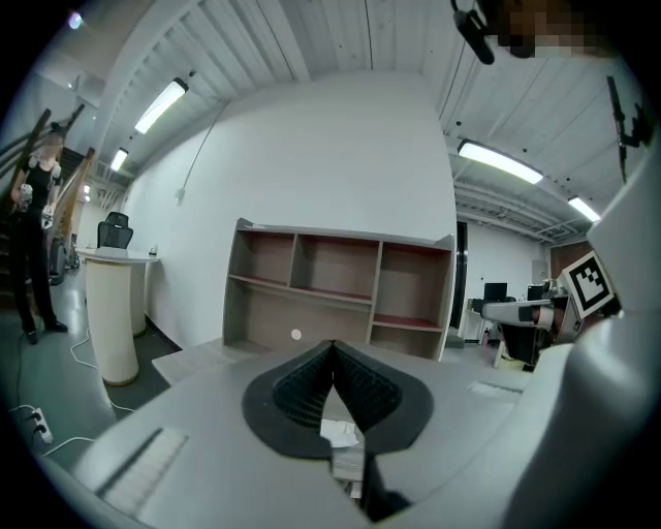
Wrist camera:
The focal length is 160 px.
The z-distance from the camera to the surface at [227, 250] is 78 centimeters.
The scene depth at the surface at [461, 229] is 284 centimeters.
The estimated depth of the surface at [421, 248] from the camera is 50 centimeters.
As the crow flies, the surface at [421, 248] to the surface at [366, 261] is 22 centimeters.
